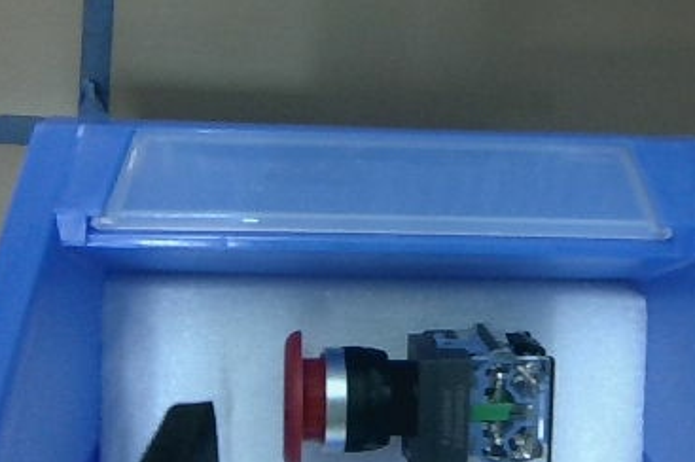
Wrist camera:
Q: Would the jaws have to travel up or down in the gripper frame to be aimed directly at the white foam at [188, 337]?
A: down
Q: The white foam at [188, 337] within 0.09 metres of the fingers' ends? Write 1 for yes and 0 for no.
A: 0
